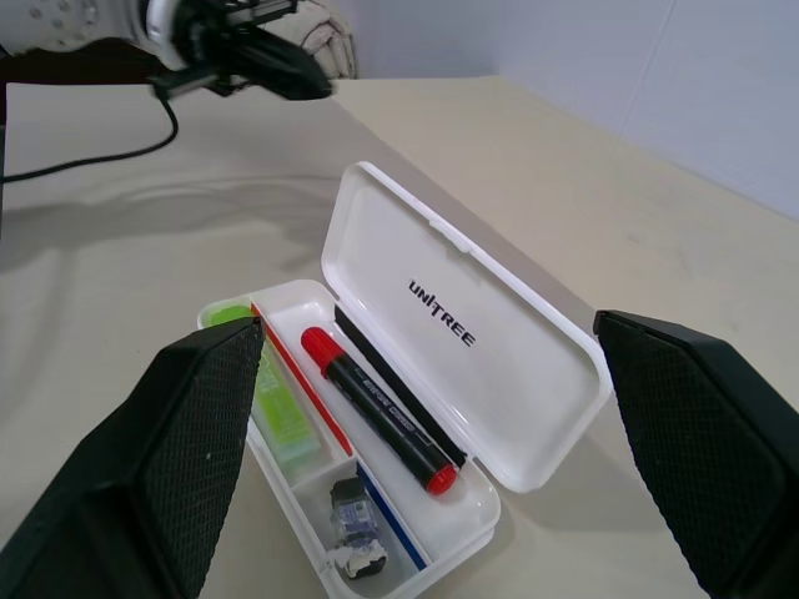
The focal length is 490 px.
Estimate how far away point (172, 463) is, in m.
0.062
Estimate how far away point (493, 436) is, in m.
0.265
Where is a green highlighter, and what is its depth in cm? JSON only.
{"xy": [290, 436], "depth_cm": 25.5}
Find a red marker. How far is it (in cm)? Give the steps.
Location: (420, 454)
Opposite edges: (365, 419), (389, 399)
Span in pixels = √((389 - 365)² + (419 - 399)²) = 31 px
Physical span ≈ 1.7 cm
Depth = focal length × physical span / span in pixels = 490 × 1.7 / 31 = 26.9 cm
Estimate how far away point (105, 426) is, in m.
0.063
